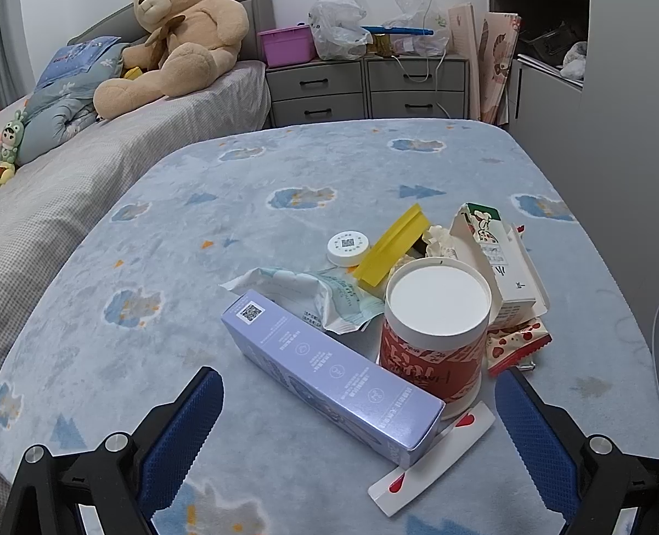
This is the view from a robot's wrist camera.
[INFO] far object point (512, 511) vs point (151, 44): point (151, 44)
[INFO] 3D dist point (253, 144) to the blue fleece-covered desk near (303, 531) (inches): 23.5
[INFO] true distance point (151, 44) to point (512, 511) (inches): 70.9
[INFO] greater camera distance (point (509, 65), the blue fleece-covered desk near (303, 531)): point (509, 65)
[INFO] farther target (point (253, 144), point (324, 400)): point (253, 144)
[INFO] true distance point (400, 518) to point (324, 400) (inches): 3.2
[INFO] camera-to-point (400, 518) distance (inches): 5.7
